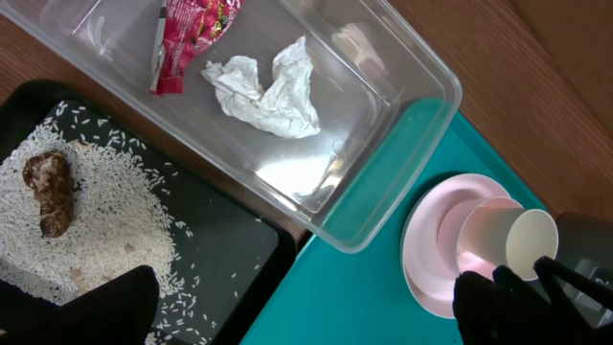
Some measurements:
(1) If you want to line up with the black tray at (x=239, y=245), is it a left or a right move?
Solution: Left
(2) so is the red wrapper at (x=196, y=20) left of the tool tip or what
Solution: Yep
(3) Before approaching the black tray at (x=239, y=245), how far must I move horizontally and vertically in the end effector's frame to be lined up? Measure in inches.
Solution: Left 2.8 in, down 5.6 in
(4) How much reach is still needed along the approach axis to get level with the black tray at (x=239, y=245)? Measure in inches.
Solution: 7.5 in
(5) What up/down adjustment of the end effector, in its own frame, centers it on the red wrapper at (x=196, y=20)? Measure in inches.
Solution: Up 2.9 in
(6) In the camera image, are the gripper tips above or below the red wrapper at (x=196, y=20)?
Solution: Below
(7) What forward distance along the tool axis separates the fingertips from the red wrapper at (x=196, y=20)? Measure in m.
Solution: 0.239 m
